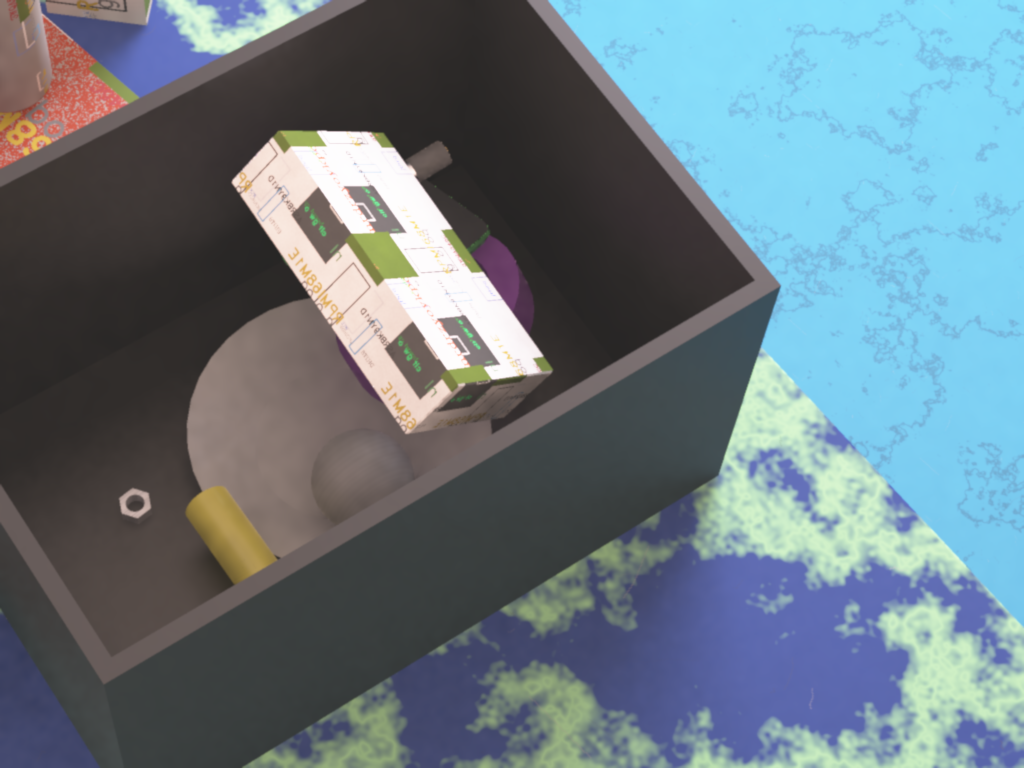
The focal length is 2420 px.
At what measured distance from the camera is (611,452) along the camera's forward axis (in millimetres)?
1237

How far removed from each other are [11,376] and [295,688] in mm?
255

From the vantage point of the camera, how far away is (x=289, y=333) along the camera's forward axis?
1387 millimetres

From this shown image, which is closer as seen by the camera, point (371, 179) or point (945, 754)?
point (371, 179)

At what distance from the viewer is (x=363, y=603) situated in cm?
119.4

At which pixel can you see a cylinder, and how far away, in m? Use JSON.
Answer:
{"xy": [228, 534], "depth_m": 1.290}

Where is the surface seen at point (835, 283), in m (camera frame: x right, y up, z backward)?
(0.301, 0.093, -2.251)

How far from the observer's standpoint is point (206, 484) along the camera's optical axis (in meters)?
1.333

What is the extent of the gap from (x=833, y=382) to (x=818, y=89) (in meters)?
0.320

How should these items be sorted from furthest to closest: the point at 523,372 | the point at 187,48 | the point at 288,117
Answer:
the point at 187,48 > the point at 288,117 > the point at 523,372

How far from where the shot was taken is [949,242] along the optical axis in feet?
7.478

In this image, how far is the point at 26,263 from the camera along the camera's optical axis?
1.257 m

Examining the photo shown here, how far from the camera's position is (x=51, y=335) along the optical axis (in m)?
1.333

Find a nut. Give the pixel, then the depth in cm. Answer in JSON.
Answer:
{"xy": [135, 497], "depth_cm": 134.6}

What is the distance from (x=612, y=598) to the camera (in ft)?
4.412

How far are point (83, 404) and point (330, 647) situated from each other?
25.1cm

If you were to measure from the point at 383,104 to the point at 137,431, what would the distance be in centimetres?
23.1

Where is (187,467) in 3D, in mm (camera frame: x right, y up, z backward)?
(-182, -47, -1361)
